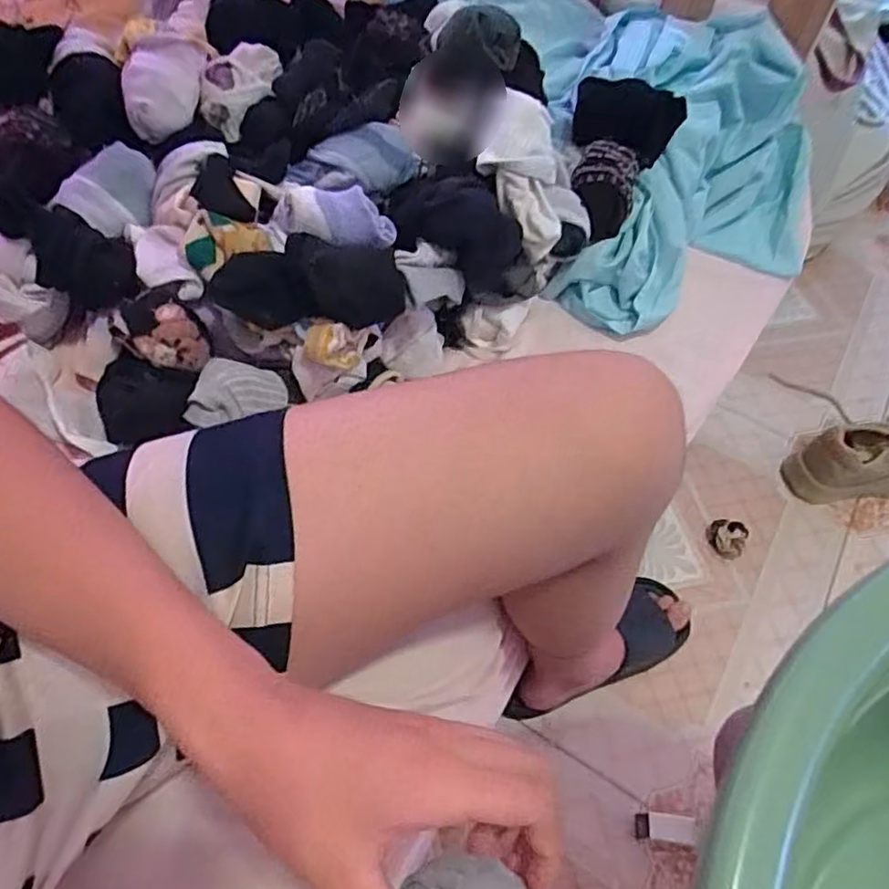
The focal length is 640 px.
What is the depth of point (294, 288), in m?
0.460
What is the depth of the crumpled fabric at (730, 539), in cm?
87.5
